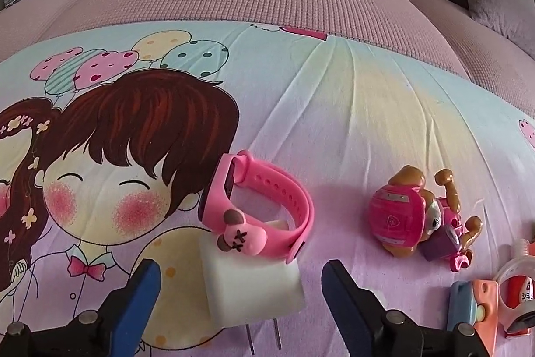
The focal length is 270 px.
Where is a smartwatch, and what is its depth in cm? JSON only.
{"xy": [243, 171], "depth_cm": 14.2}
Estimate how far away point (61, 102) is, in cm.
18.0
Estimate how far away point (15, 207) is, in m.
0.14
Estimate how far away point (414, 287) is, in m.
0.12
